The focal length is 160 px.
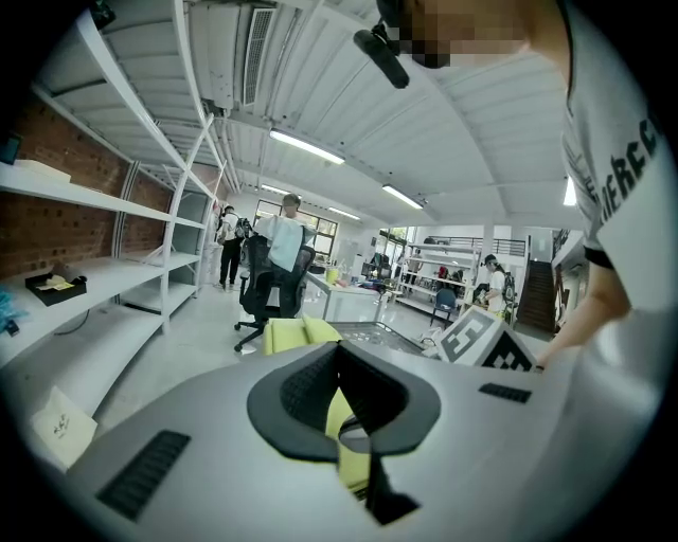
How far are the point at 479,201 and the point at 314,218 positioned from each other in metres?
4.292

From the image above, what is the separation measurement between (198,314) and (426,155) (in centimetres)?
378.3

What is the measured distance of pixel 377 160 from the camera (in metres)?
2.521

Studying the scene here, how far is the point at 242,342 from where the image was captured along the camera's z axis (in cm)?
118.4

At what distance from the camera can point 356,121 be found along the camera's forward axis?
1723 mm

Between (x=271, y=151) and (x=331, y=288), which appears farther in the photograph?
(x=271, y=151)

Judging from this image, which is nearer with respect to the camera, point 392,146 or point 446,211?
point 392,146

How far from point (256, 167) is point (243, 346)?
4.029m

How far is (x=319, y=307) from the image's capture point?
2842 millimetres

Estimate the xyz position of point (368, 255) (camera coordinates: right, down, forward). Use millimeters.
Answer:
(1032, -347, 5164)

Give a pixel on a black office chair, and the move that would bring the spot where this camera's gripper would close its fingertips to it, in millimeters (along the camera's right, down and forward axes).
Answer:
(266, 291), offset (-547, 143, 1054)

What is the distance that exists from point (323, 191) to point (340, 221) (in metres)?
1.118

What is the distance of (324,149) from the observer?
203.9 centimetres

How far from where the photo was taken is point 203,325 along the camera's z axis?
4.267 feet

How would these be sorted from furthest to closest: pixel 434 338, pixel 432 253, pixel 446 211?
pixel 432 253 → pixel 446 211 → pixel 434 338

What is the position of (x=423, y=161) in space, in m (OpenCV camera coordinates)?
(1.433, -1.739, 2.180)

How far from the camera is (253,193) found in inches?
171.80

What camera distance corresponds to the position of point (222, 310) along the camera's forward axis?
1.713m
